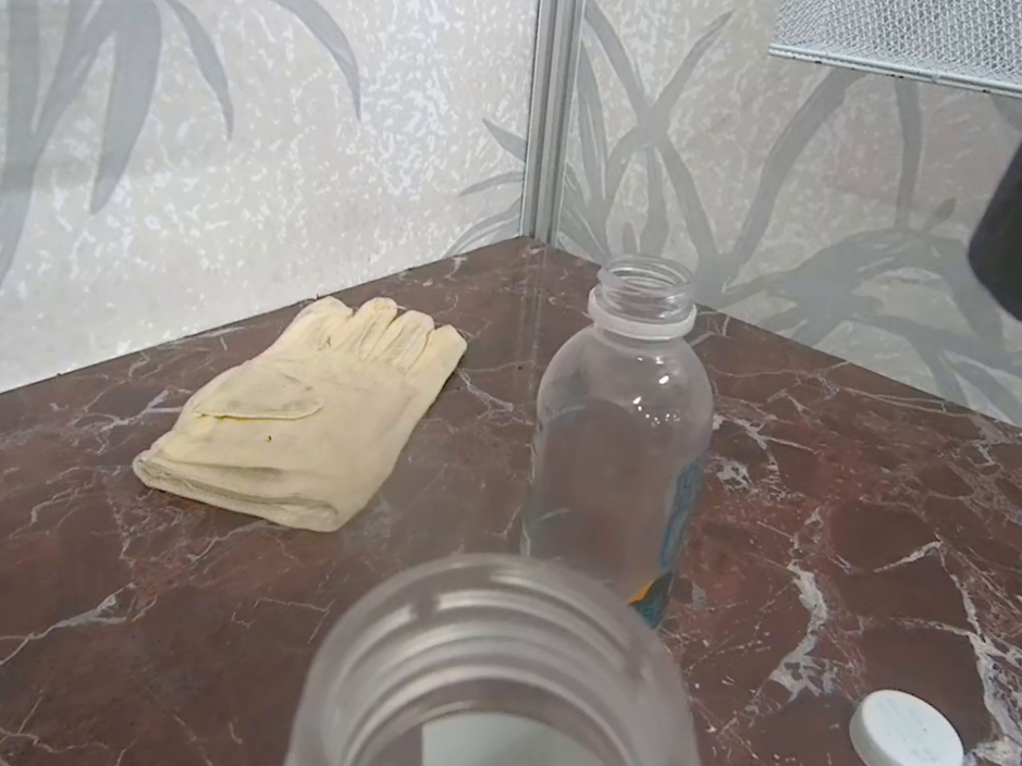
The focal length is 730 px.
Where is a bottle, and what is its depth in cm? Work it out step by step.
Location: (625, 405)
Edges: (537, 418), (704, 451)
Size in the image = √((704 − 537)² + (451 − 418)²) = 170 px
True size ≈ 6.7 cm
Distance from the camera = focal length × true size / size in the image = 730 × 6.7 / 170 = 28.8 cm
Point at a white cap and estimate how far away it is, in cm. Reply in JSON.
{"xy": [908, 741], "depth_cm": 29.7}
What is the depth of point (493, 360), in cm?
56.4
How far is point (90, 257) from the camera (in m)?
0.525
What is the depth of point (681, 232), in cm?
76.0
